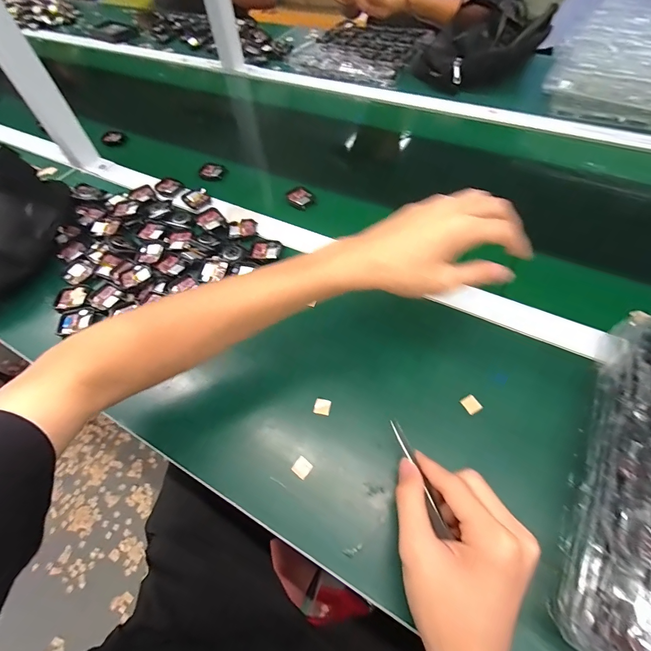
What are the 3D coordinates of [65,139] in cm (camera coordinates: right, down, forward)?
(-45.2, -32.4, 61.1)

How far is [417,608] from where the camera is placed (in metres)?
0.24

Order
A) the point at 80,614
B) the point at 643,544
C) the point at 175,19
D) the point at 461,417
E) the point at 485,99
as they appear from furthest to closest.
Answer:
the point at 175,19
the point at 80,614
the point at 485,99
the point at 461,417
the point at 643,544

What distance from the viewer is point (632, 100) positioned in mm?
579

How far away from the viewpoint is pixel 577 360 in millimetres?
331

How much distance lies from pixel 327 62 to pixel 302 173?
1.835 ft

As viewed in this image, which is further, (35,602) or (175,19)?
(175,19)

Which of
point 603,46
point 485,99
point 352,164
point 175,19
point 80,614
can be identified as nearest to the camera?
point 603,46

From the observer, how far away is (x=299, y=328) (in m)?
0.45

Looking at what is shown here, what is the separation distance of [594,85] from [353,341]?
2.022ft

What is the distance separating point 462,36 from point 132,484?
1406 mm

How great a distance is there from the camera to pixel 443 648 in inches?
8.82

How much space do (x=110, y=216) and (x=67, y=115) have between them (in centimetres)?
22.2

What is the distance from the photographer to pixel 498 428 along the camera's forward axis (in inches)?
14.24

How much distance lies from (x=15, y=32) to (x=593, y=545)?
0.89 meters

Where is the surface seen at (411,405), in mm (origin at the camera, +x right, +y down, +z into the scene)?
(102, 94, 414)

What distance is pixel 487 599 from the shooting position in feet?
0.71

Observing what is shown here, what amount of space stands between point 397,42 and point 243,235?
675 millimetres

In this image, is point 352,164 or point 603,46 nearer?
point 603,46

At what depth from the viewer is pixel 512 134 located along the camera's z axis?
2.447 ft

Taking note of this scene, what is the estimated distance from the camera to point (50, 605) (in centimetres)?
91.1

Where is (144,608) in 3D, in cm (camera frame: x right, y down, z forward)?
(-21.8, 34.1, 42.3)

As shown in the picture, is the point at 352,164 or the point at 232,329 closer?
the point at 232,329
